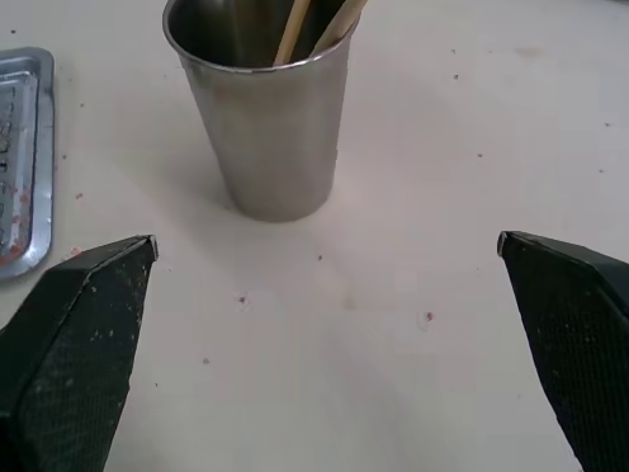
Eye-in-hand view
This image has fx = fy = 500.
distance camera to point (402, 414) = 173 mm
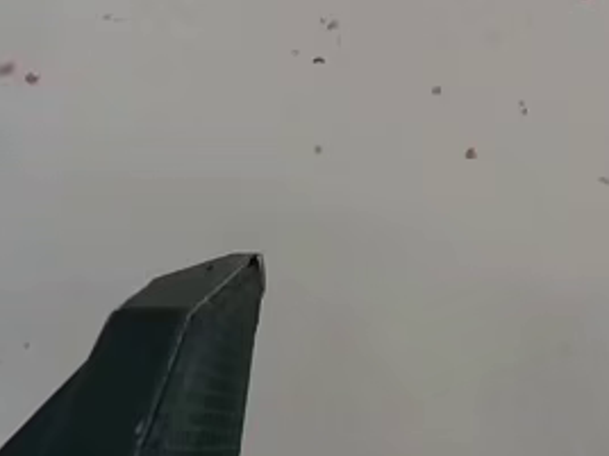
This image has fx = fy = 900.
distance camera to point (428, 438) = 135 mm
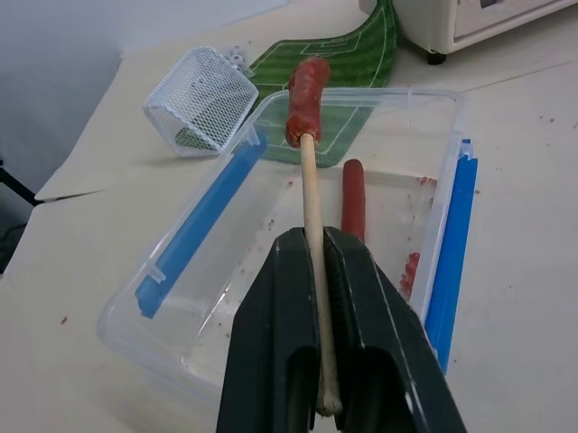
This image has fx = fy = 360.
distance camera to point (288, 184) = 293 mm
